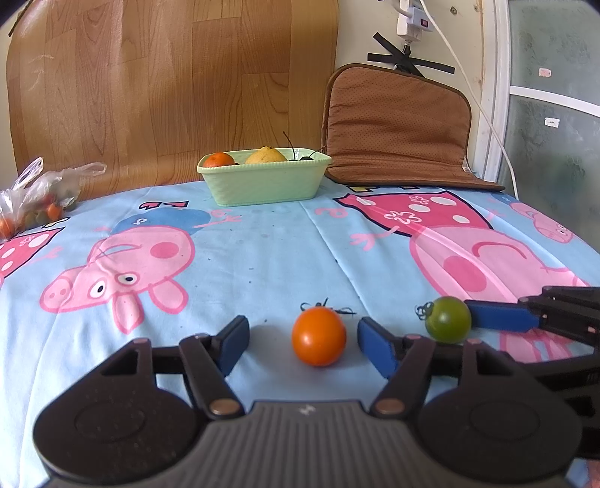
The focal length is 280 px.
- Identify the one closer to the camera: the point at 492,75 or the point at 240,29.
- the point at 240,29
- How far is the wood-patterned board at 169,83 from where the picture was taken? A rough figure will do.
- 0.39 metres
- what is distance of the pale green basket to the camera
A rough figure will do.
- 0.32 metres
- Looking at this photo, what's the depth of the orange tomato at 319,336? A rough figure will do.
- 0.13 metres
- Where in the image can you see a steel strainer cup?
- not found
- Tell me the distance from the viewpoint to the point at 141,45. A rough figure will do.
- 0.33 metres
